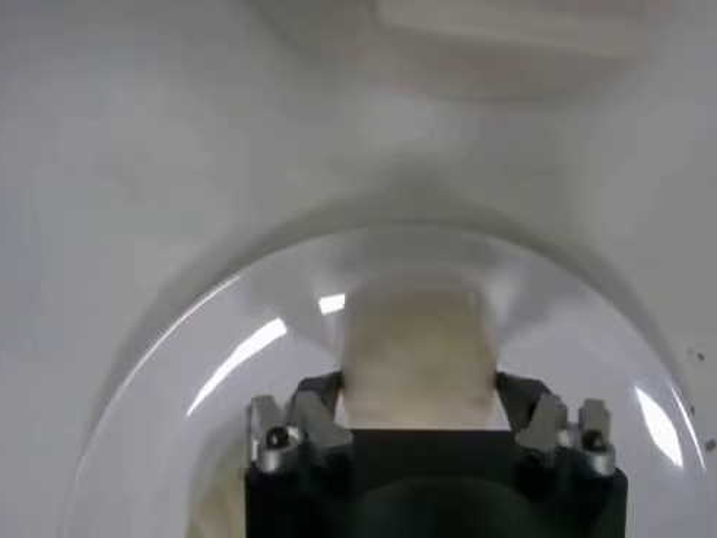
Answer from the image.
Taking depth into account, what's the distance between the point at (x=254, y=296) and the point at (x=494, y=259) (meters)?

Around 0.117 m

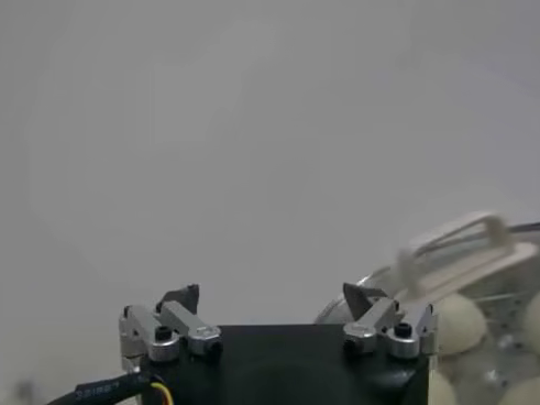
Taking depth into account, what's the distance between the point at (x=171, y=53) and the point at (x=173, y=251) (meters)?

Around 0.321 m

